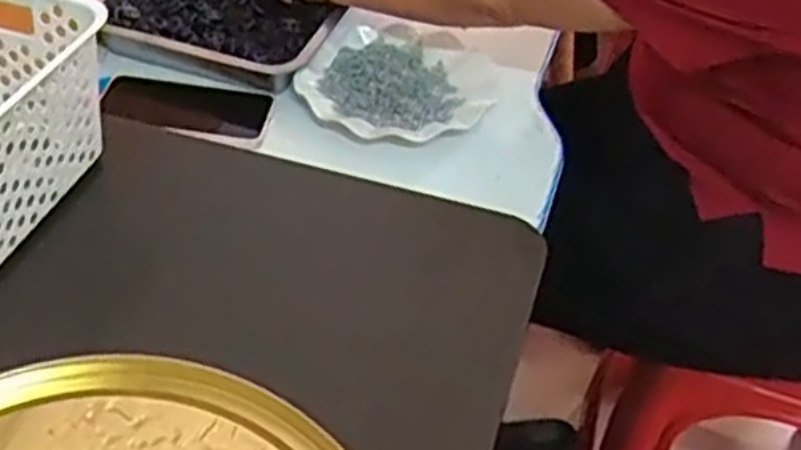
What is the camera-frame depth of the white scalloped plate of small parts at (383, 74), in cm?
88.1
